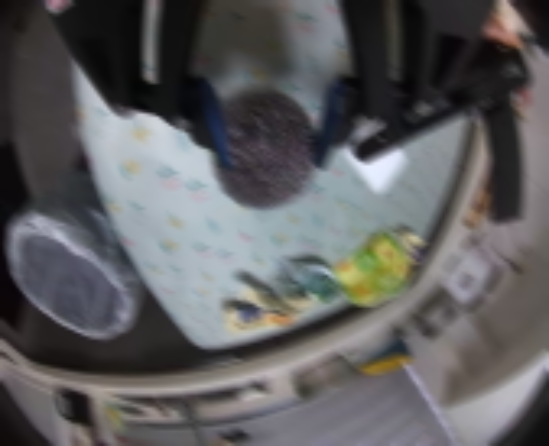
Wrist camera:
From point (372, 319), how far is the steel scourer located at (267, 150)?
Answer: about 604 mm
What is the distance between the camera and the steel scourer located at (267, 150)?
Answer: about 118 mm
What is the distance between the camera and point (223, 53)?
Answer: about 135 mm
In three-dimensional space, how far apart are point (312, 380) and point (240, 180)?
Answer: about 727 mm
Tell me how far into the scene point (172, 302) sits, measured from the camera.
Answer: about 273 mm
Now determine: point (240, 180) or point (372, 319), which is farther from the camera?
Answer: point (372, 319)
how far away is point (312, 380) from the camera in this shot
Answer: about 547 mm
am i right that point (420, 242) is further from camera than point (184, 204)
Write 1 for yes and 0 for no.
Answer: 1
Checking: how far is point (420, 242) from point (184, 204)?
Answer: about 471 mm
